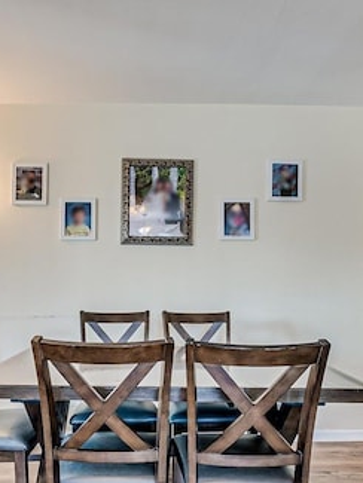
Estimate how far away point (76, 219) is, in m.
3.137
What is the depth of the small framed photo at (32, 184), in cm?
312.7
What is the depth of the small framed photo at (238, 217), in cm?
316.6
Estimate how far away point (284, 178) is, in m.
3.178
